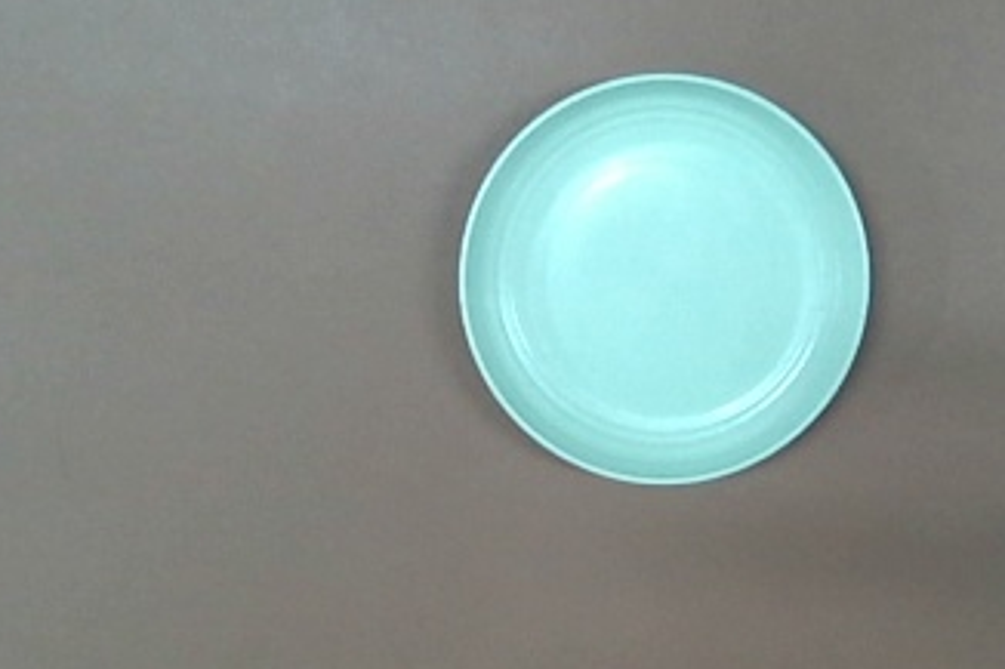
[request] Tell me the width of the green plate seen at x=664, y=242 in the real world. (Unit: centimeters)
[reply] 19.9
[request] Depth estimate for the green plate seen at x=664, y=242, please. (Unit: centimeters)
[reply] 59.8
